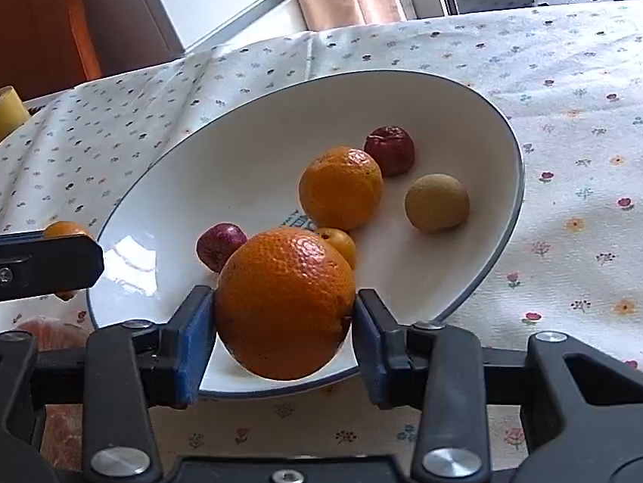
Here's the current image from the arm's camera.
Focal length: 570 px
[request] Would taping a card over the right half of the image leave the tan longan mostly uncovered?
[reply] No.
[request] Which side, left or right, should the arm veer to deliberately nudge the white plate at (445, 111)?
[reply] Right.
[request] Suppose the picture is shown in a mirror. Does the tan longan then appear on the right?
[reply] No.
